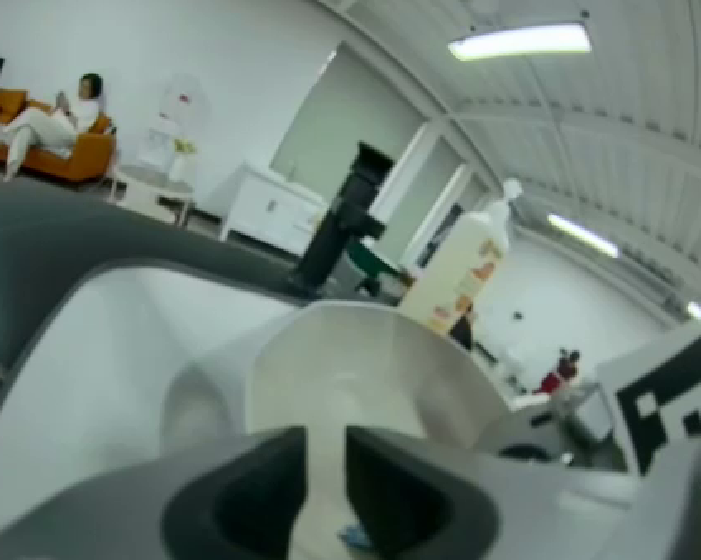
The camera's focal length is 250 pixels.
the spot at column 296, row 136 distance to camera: 251.8 centimetres
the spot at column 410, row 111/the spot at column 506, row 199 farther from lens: The spot at column 410, row 111
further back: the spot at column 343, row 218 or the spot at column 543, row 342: The spot at column 543, row 342
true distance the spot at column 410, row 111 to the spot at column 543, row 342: 408.8 centimetres
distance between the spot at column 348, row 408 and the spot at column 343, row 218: 22.3 centimetres
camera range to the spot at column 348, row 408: 28.1 centimetres
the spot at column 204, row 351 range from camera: 22.3 centimetres
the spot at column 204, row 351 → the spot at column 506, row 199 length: 51.3 centimetres
